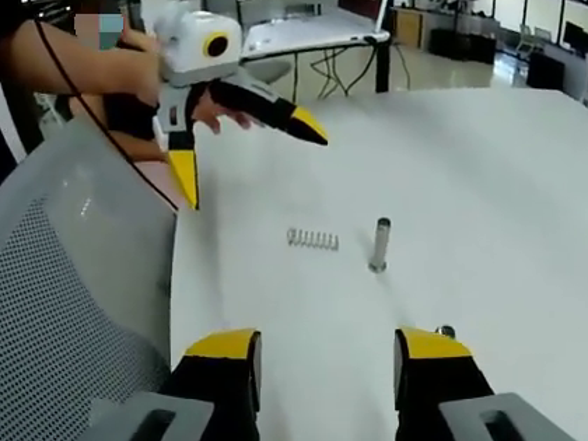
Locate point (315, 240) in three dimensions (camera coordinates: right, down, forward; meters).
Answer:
(0.022, 0.020, 0.301)

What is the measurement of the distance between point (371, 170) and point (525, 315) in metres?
0.264

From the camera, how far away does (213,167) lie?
0.425 meters

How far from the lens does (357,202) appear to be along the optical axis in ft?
1.110

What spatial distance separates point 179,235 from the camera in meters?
0.323

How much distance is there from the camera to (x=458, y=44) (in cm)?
368.0

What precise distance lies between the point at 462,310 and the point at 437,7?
18.433 ft

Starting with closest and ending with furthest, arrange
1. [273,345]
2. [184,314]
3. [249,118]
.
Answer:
[273,345]
[184,314]
[249,118]

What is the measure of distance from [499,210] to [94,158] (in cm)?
46.3

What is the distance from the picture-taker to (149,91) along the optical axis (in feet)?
0.840

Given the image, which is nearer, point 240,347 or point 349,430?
point 240,347

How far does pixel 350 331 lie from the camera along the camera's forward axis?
22.5 cm

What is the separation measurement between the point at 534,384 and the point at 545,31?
5942 mm

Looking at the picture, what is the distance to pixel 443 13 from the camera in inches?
139.39

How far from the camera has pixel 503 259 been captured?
251 mm

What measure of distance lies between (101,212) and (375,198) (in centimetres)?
30.1

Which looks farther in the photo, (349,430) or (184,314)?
(184,314)

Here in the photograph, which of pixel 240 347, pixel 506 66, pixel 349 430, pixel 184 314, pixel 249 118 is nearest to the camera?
pixel 240 347

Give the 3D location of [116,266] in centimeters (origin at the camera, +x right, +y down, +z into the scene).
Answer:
(-16.7, 4.5, 24.2)

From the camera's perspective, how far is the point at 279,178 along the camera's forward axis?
38.6cm

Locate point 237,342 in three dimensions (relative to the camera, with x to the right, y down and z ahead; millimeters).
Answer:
(-21, 43, 98)

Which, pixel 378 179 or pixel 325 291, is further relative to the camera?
pixel 378 179

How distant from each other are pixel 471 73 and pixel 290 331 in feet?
14.537
